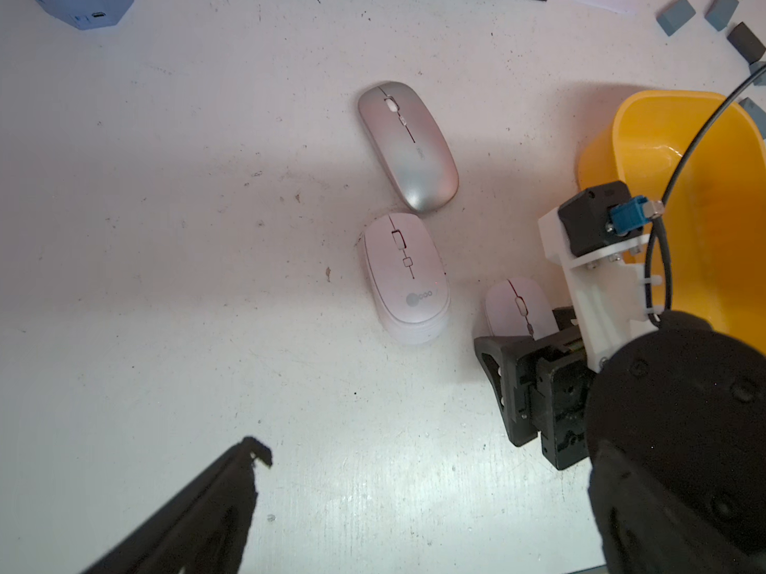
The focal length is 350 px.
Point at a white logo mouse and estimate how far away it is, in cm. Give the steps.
Location: (405, 275)
Edge pixels: (388, 214), (426, 342)
Size in pixels = sqrt((426 - 388)**2 + (342 - 214)**2) = 134 px
Real size ~ 10.0 cm
Depth = focal length * real size / size in pixels = 350 * 10.0 / 134 = 26.1 cm
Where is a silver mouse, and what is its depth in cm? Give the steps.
Location: (407, 145)
Edge pixels: (380, 83), (439, 207)
Size in pixels = sqrt((439 - 380)**2 + (207 - 83)**2) = 137 px
Real size ~ 11.2 cm
Depth = focal length * real size / size in pixels = 350 * 11.2 / 137 = 28.6 cm
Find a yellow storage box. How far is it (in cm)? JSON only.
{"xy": [721, 220], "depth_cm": 35.4}
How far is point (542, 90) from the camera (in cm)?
35.2
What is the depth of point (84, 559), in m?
0.221
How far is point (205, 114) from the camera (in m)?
0.278
